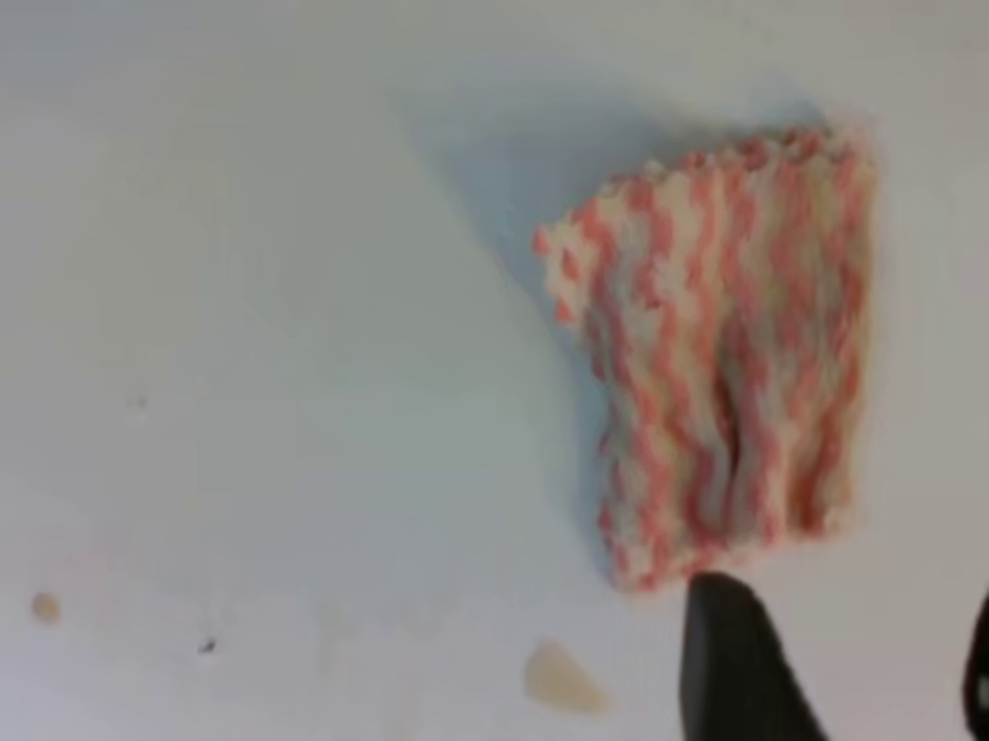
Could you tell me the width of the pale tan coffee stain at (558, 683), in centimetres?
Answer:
roughly 1.5 centimetres
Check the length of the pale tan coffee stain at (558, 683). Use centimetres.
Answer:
roughly 2.4 centimetres
